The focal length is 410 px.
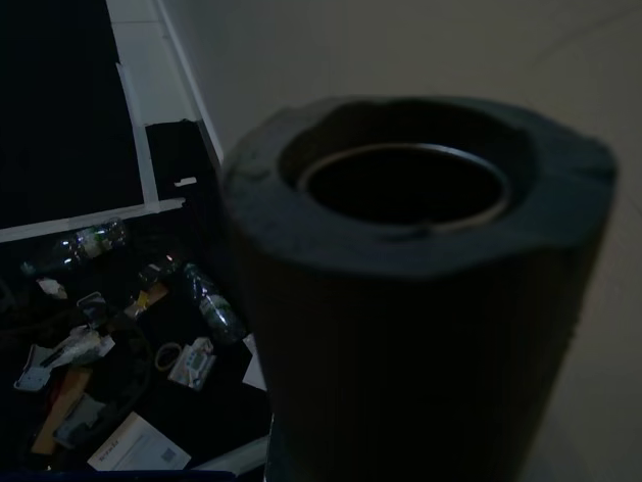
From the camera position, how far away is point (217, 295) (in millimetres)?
819

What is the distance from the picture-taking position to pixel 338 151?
8.2cm

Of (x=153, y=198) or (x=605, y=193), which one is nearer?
(x=605, y=193)

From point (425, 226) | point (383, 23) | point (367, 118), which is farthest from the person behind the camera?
point (383, 23)

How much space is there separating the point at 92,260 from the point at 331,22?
0.701 meters

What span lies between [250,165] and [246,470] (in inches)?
29.26

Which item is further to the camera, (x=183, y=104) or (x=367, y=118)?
(x=183, y=104)

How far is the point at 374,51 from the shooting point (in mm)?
364

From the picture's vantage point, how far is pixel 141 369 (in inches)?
29.59

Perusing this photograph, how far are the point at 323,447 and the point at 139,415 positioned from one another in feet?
2.449

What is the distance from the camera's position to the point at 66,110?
1109 millimetres

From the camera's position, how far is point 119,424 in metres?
0.701

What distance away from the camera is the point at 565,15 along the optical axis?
21.4cm

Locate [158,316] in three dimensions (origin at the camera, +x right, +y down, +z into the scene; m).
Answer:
(-0.317, 0.147, 0.818)

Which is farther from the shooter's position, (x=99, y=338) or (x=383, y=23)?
(x=99, y=338)

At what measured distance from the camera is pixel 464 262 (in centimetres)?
9.0

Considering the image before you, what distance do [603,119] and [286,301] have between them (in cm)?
21.7

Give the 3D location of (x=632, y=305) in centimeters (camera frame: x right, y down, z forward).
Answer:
(16.9, 3.5, 22.6)

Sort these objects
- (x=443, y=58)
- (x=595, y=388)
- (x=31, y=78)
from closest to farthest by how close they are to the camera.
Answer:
(x=595, y=388) < (x=443, y=58) < (x=31, y=78)

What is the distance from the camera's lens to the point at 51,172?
3.219ft

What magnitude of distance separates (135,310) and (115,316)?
0.035 metres

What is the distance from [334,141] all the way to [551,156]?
4.6cm

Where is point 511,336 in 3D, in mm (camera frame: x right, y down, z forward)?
(37, 19, 81)
